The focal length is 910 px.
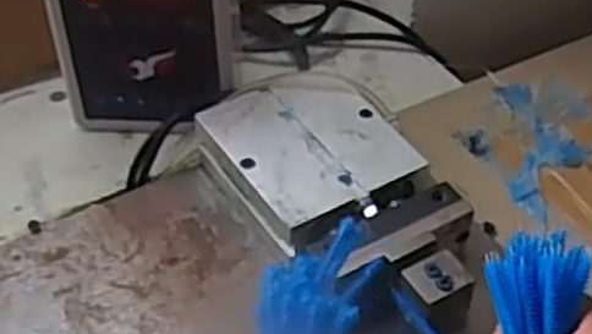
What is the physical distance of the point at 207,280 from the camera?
20.26 inches

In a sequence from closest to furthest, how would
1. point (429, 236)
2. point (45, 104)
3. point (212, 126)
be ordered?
point (429, 236) < point (212, 126) < point (45, 104)

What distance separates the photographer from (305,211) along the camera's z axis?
1.629ft

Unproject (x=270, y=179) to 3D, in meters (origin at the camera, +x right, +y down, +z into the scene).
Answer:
(-0.014, 0.007, 0.515)

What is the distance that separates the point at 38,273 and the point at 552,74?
1.262 ft

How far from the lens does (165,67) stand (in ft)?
1.900

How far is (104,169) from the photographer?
0.594 meters

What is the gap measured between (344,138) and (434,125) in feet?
0.331

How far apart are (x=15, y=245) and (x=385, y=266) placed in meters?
0.218

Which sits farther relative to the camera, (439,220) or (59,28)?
(59,28)

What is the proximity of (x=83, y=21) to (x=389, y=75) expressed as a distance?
0.222 metres

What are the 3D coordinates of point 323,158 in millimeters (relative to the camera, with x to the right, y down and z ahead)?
(16, -5, 528)

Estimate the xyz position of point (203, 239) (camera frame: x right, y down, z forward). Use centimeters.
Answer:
(-5.4, 4.2, 53.6)

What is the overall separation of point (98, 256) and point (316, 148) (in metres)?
0.139

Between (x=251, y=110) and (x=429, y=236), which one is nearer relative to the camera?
(x=429, y=236)

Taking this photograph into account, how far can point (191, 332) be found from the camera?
0.488 m

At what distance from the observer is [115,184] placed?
581 mm

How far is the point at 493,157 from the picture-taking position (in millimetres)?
594

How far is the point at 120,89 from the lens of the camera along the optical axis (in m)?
0.596

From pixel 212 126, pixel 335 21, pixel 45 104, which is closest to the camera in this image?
pixel 212 126

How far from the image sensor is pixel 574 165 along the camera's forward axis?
589 mm

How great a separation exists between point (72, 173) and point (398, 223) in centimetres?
22.2

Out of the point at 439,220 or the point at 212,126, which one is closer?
the point at 439,220
